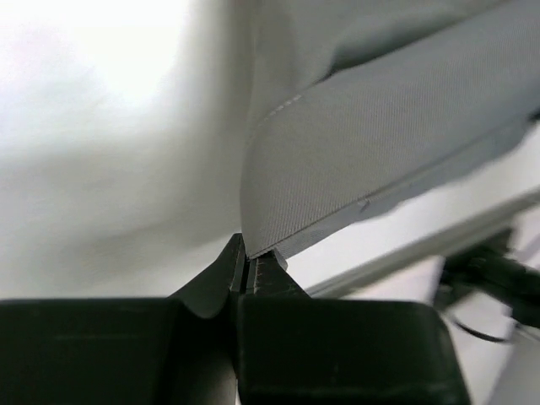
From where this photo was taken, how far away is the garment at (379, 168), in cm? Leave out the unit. 15.3
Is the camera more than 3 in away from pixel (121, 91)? Yes.
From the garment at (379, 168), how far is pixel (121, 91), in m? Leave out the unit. 0.144
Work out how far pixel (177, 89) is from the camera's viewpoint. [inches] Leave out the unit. 7.8
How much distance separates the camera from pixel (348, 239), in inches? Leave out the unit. 13.0
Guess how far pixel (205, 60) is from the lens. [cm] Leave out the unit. 19.9
